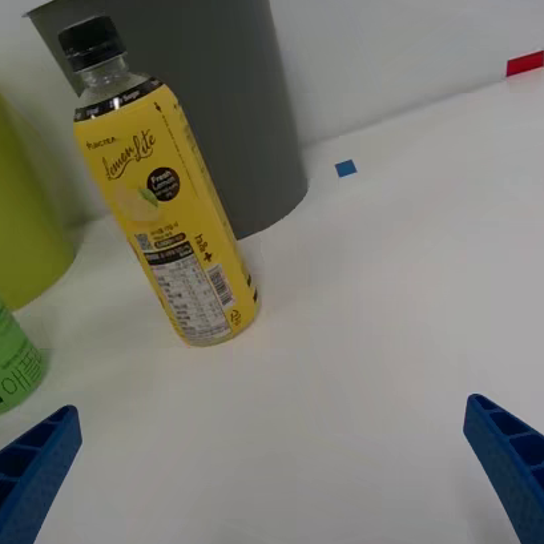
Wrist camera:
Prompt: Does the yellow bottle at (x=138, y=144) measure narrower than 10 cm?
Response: yep

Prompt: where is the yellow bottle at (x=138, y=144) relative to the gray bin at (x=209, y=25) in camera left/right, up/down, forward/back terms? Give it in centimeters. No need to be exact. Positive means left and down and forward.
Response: (+3, +11, -10)

